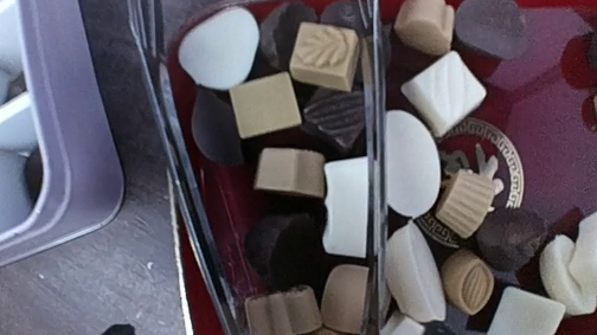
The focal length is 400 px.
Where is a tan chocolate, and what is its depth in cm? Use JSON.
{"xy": [326, 52], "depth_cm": 14.1}
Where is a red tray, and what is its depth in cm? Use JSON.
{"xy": [578, 166], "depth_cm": 15.0}
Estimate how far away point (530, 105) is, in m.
0.156
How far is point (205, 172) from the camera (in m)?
0.158
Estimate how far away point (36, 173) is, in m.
0.156
